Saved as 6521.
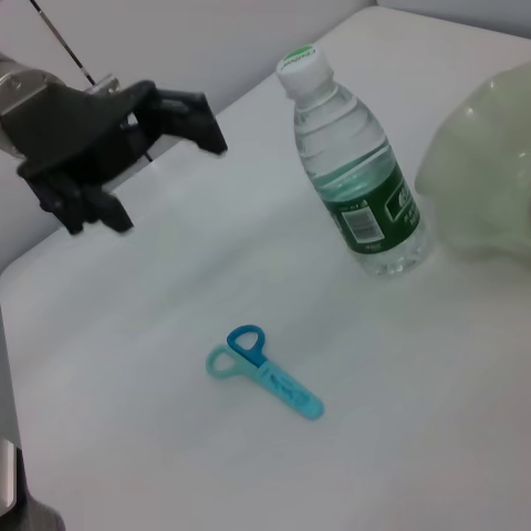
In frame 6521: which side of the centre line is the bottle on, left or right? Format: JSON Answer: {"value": "right"}
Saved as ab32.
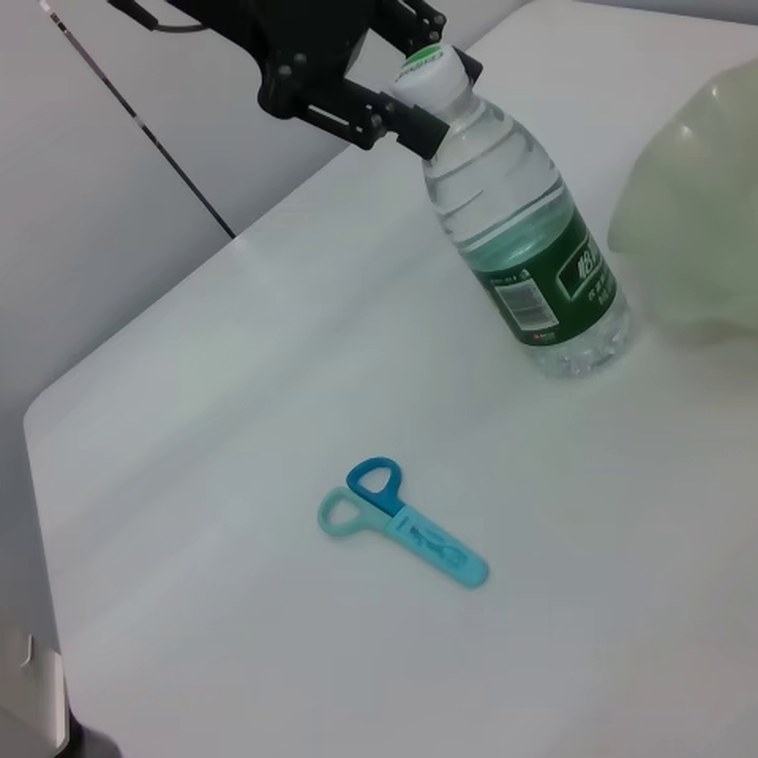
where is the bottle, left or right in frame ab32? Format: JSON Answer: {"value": "right"}
